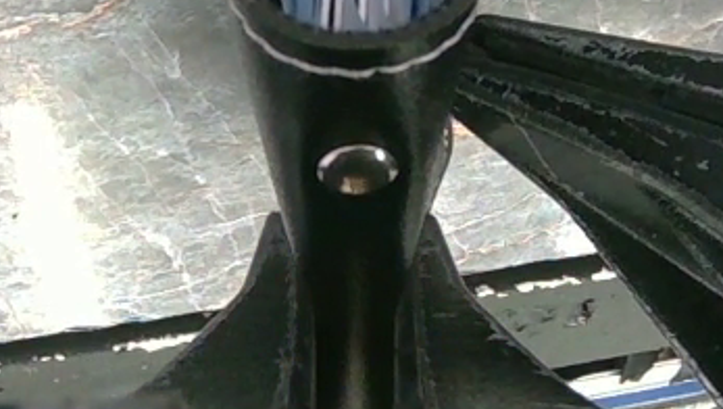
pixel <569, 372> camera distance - 0.27 meters
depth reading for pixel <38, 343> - 0.21 meters
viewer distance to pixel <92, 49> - 0.16 meters
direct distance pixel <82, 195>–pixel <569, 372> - 0.15 meters
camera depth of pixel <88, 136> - 0.17 meters
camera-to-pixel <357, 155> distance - 0.08 meters
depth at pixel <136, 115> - 0.17 meters
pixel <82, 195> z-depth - 0.18 meters
